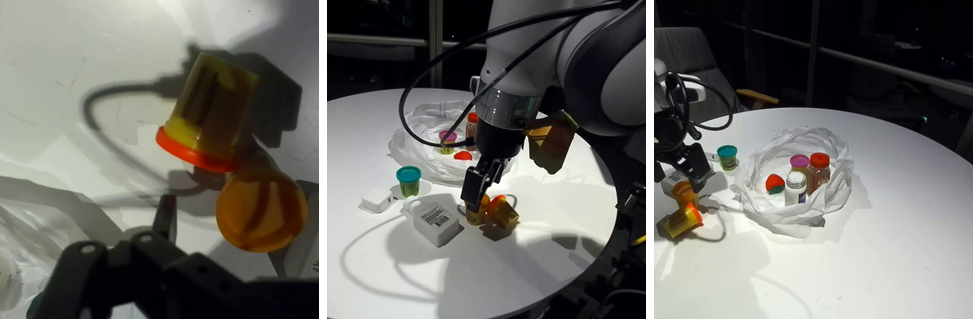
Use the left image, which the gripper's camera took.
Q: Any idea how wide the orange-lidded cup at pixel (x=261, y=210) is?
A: 5cm
